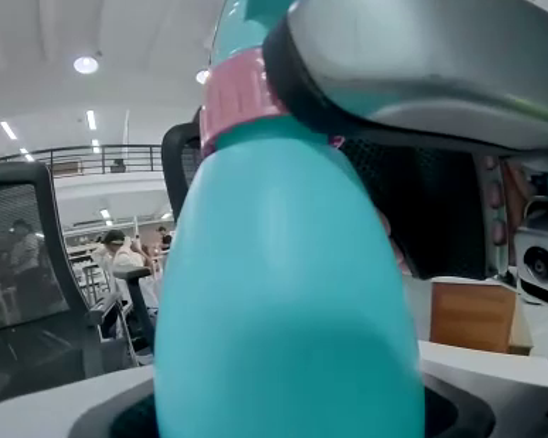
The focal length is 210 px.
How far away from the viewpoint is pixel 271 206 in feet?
0.22

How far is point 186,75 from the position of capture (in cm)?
488.1

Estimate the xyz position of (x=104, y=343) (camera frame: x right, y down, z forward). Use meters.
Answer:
(-0.689, 0.460, 0.637)

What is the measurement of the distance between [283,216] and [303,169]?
0.73 inches

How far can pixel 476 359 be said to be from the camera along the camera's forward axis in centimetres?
24.7

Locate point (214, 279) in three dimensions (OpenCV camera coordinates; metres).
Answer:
(-0.018, 0.018, 0.061)

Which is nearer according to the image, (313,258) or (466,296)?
(313,258)

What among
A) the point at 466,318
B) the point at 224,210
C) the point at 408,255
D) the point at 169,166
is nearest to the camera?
the point at 224,210

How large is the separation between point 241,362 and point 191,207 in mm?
57

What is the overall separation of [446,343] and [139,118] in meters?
6.67

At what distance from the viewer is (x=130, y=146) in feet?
15.77

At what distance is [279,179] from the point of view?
0.07 m

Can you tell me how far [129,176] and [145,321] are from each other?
211.89 inches

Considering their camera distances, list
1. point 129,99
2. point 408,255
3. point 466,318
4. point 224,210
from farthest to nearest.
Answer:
point 129,99 > point 466,318 > point 408,255 > point 224,210

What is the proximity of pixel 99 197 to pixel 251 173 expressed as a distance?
5.90m

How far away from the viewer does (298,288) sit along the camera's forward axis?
55 mm

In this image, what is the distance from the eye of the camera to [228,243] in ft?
0.21

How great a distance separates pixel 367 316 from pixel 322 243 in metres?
0.03

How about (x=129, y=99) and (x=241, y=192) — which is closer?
(x=241, y=192)

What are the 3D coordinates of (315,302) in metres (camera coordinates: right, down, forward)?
(0.011, 0.022, 0.053)

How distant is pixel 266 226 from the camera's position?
0.06 meters

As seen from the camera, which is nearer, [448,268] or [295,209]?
[295,209]

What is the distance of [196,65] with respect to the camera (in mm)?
4810
